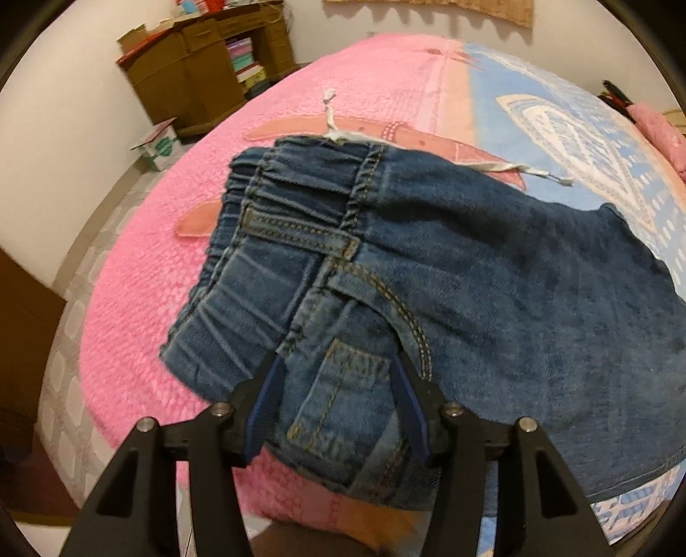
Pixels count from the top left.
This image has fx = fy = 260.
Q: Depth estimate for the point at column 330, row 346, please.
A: It's about 12.4 cm away.
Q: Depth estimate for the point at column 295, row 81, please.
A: It's about 31.6 cm away.
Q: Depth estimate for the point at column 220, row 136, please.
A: It's about 26.3 cm away.
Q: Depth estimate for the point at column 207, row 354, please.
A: It's about 11.5 cm away.
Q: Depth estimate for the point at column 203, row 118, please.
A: It's about 113.3 cm away.
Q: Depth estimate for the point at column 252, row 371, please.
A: It's about 11.9 cm away.
